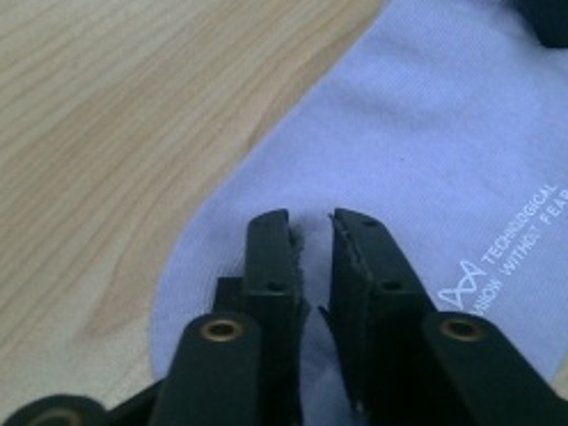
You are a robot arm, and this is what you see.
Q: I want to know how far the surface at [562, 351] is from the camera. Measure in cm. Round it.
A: ~11 centimetres.
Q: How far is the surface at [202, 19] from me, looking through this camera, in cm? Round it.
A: ~15 centimetres.
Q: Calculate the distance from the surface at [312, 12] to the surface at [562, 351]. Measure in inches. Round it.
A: ~4 inches.
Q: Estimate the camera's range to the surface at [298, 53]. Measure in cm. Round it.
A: ~15 centimetres.
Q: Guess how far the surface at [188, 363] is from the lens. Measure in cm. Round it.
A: ~6 centimetres.
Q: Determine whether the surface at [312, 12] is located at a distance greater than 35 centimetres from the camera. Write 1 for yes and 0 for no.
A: 0
